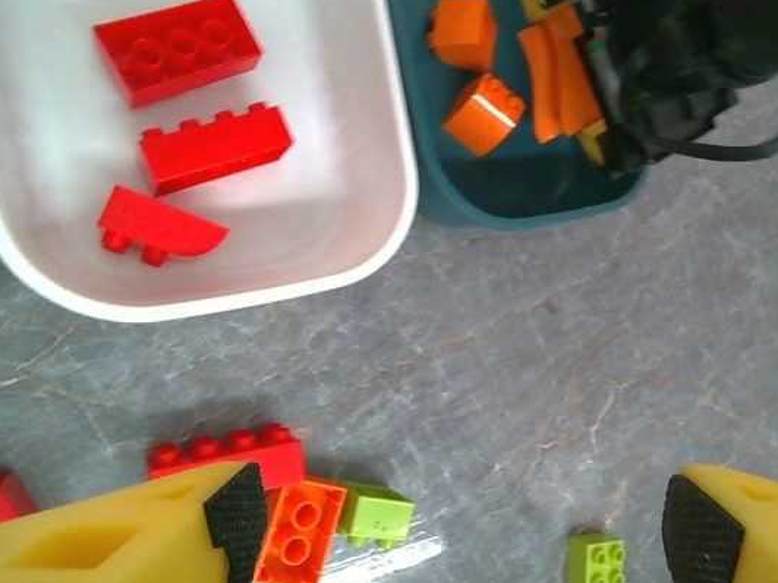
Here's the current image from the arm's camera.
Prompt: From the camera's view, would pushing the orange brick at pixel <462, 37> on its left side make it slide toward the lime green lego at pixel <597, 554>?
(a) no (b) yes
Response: (b)

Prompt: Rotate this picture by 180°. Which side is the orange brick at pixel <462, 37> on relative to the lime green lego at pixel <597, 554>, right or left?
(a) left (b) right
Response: (b)

